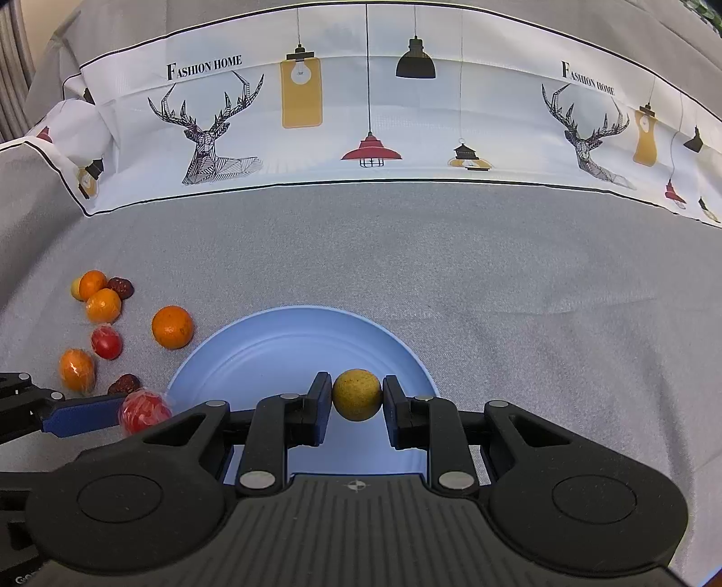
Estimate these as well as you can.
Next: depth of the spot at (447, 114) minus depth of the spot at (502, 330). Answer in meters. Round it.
~0.17 meters
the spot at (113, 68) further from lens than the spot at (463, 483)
Yes
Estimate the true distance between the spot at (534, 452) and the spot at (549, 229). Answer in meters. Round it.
~0.36 meters
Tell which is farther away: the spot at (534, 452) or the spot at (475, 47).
The spot at (475, 47)
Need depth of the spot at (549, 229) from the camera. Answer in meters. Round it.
~0.35 meters
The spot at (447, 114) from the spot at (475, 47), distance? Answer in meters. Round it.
~0.12 meters
